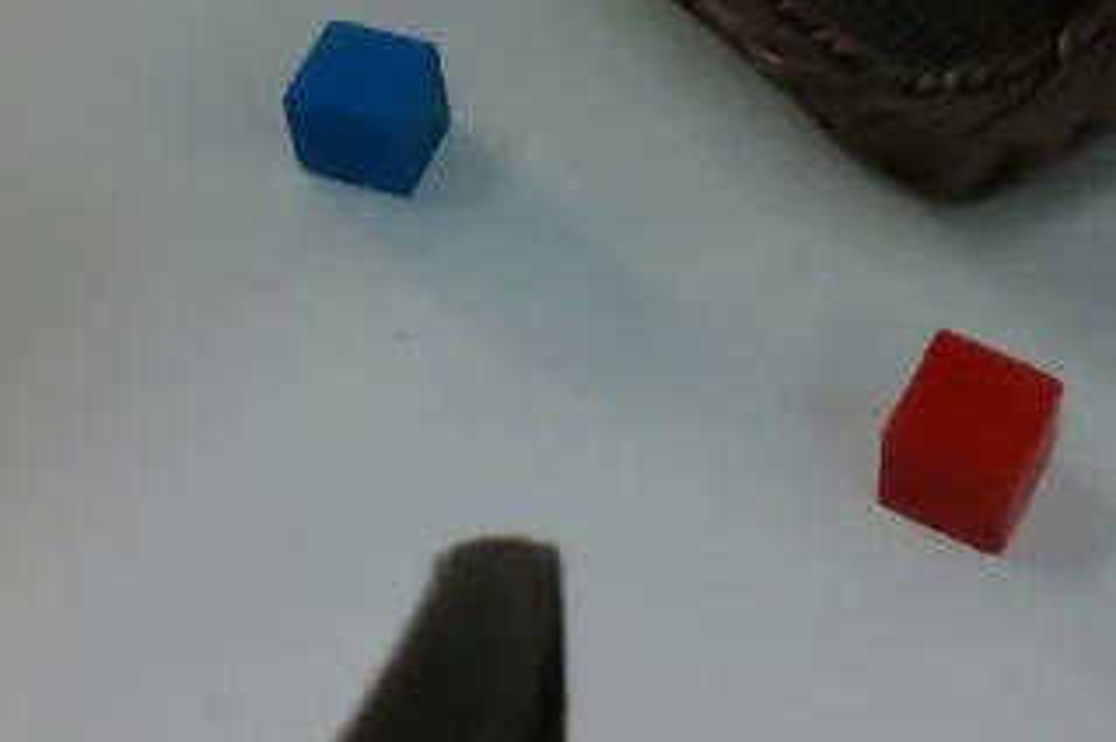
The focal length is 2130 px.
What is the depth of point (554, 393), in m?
0.48
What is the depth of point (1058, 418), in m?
0.47
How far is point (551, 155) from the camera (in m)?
0.53
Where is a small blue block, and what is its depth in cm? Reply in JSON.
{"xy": [365, 99], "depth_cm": 50.0}
